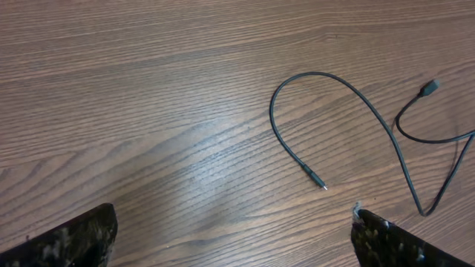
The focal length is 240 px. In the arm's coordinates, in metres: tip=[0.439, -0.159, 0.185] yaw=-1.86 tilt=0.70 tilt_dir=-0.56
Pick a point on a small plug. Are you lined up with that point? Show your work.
Small plug: pixel (431, 86)
Spot straight below the gripper: (199, 197)
Error right in the image ~ 0.357 m
Error up in the image ~ 0.172 m
Image right, in the arm's axes = (cos(yaw), sin(yaw)) = (cos(-1.86), sin(-1.86)) = (-0.285, -0.958)
Image up, in the arm's axes = (-sin(yaw), cos(yaw)) = (0.958, -0.285)
Move = error right * image right + error up * image up = 0.357 * (-0.285, -0.958) + 0.172 * (0.958, -0.285) = (0.063, -0.391) m
Goal = tip + move = (0.439, -0.159) + (0.063, -0.391) = (0.502, -0.550) m
Distance to move = sqrt(0.063**2 + (-0.391)**2) = 0.396 m
Lined up (within 0.02 m)? 0.396 >= 0.02, so no
